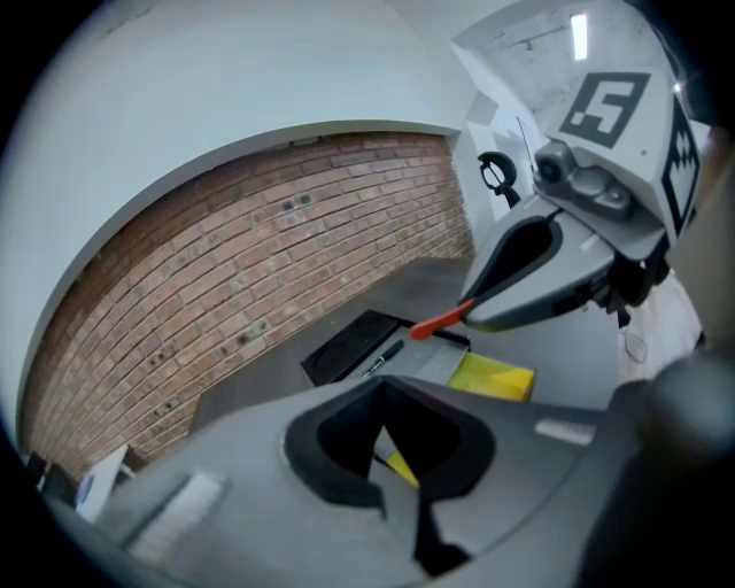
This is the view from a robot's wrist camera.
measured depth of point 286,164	0.505 metres
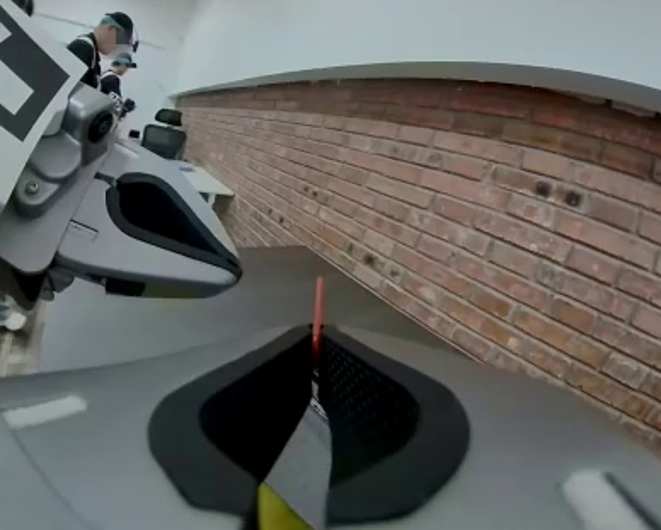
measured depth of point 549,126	0.414 metres
